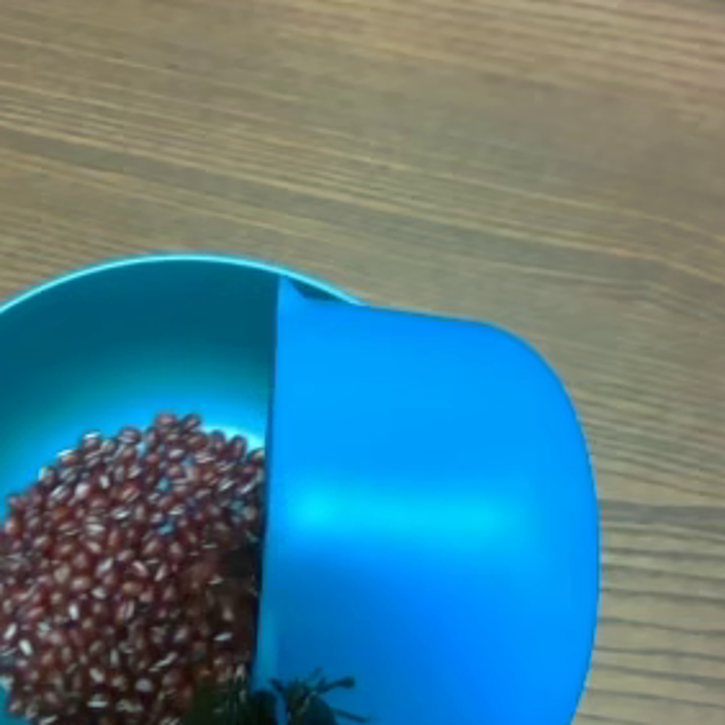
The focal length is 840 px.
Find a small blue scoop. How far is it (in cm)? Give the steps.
Location: (428, 600)
Edges: (264, 544), (598, 563)
Apparent size = √((598 - 264)² + (563 - 544)²) = 335 px
True size ≈ 4.4 cm
Depth = focal length × true size / apparent size = 840 × 4.4 / 335 = 11.0 cm
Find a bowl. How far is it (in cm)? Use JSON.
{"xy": [137, 340], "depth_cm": 24.6}
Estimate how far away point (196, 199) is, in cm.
34.2
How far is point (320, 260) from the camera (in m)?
0.34
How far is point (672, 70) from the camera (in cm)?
38.6
